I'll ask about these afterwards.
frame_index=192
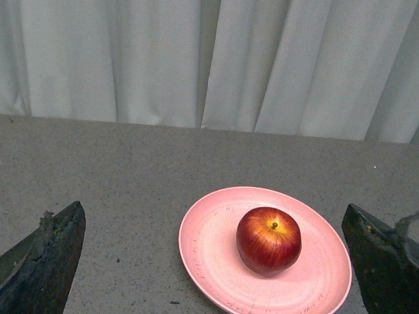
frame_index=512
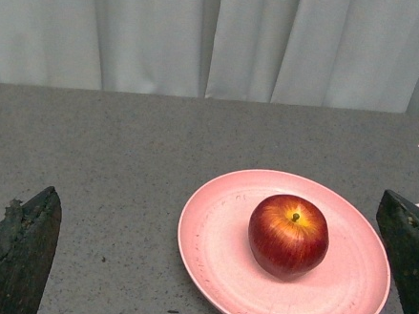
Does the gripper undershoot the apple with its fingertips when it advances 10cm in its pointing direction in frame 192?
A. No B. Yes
B
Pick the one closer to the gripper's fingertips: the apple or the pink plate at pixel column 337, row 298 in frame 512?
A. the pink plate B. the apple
B
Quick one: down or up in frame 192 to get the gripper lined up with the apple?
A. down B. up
A
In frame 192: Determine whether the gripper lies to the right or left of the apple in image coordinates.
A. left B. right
A
